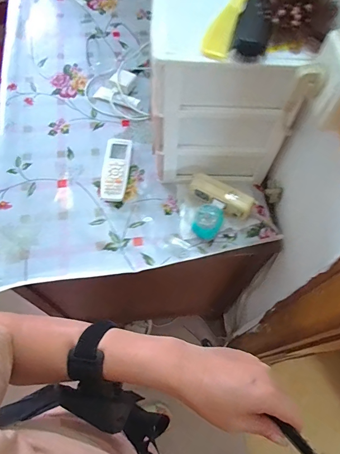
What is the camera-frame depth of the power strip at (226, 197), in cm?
69.7
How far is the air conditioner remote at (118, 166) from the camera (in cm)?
72.7
